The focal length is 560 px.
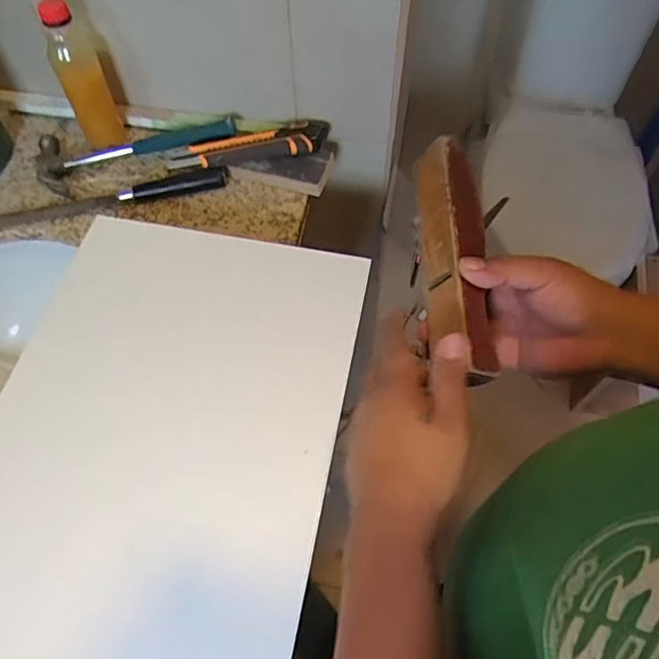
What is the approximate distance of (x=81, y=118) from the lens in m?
0.70

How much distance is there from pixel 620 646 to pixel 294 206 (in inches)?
22.11

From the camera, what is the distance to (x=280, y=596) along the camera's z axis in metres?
0.49

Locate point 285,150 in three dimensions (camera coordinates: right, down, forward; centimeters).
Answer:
(-5.4, -21.7, 67.9)

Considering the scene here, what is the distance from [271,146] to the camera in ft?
2.23

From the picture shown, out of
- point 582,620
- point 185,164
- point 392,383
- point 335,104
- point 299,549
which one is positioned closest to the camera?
point 582,620

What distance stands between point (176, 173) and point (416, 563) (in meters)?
0.54

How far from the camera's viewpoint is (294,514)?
0.54m

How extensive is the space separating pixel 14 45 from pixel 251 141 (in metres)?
0.33

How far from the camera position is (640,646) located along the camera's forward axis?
0.19 meters

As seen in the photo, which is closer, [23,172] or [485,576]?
[485,576]

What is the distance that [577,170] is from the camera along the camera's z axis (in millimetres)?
1152

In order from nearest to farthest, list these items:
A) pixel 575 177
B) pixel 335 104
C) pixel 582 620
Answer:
pixel 582 620 → pixel 335 104 → pixel 575 177

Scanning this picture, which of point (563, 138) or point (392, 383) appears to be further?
point (563, 138)

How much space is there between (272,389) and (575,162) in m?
0.89

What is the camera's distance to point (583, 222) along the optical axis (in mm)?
1146

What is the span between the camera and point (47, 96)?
75.6cm

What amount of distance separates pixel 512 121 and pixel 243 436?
1052 millimetres

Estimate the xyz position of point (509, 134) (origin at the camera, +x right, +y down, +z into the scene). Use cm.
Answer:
(40.3, -43.8, 126.1)

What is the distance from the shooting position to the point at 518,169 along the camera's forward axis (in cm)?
114.6

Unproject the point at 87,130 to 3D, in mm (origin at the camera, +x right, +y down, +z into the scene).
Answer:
(-312, -257, 717)

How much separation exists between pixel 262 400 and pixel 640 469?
0.38 meters

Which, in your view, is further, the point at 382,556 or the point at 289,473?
the point at 289,473
